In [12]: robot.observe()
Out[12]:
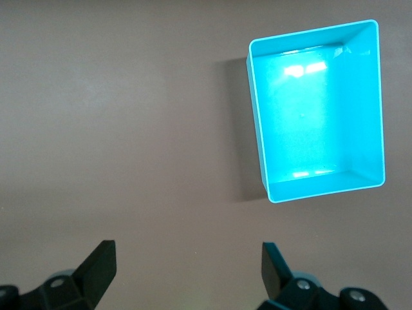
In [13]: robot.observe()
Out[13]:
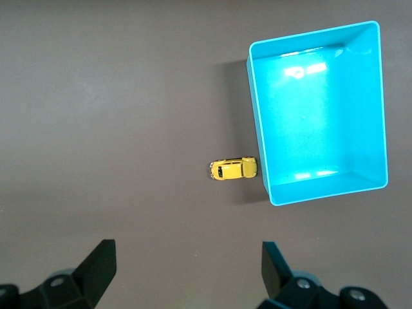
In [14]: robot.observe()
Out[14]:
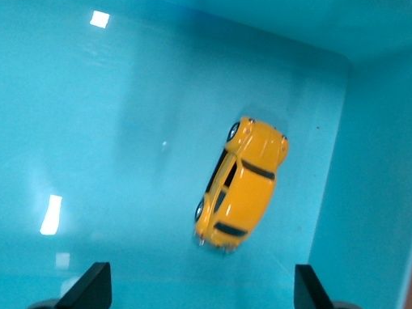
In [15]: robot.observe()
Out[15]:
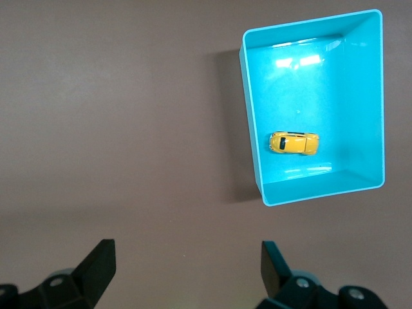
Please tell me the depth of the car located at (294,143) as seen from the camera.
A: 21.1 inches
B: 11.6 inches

A

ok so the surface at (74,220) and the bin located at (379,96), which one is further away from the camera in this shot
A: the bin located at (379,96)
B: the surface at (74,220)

B

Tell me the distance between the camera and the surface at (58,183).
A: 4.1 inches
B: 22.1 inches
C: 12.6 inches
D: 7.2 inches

B

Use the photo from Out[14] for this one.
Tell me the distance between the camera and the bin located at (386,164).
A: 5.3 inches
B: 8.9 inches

B

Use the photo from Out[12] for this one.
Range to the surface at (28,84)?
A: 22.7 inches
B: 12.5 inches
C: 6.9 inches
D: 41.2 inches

A

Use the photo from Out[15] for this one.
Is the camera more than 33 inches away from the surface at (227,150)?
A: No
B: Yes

A

